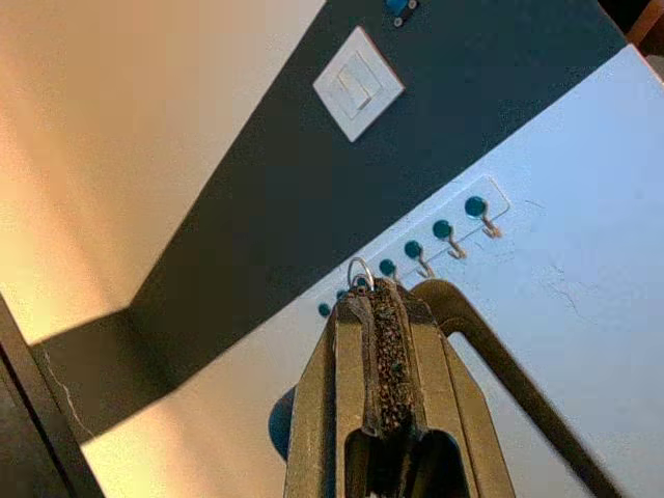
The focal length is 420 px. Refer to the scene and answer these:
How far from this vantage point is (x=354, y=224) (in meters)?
0.454

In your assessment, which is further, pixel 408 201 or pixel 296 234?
pixel 296 234

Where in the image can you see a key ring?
(361, 272)

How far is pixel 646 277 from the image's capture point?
0.309m

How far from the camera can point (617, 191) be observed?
12.16 inches

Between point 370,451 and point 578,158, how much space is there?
32.3cm

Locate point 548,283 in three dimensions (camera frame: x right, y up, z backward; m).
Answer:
(0.180, -0.033, -0.350)

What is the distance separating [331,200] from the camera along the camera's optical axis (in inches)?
18.21

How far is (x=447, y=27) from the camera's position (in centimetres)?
34.7

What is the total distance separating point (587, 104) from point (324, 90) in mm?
233

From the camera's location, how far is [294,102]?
0.451m

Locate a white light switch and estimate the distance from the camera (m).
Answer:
(358, 83), 0.399 m

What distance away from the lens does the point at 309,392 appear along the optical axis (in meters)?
0.075

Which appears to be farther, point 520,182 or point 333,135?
point 333,135

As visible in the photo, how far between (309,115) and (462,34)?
0.170 metres

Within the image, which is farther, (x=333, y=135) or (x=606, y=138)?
(x=333, y=135)

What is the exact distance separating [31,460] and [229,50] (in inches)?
29.61

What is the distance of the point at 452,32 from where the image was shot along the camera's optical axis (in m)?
0.345

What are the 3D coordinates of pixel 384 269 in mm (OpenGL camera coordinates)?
(54, -27, -443)
